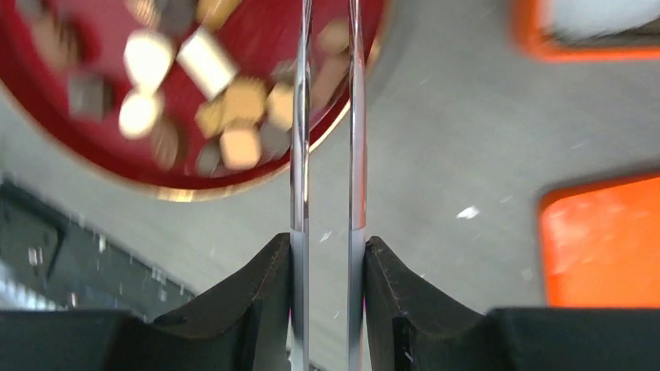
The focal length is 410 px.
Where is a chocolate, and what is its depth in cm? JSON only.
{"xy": [88, 87], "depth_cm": 28.9}
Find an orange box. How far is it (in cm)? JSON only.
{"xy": [536, 42], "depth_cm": 19.5}
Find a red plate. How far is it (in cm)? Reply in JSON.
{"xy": [257, 35], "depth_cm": 27.2}
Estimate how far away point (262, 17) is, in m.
0.267
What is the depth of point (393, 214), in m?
0.302
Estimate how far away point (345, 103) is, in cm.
25.3
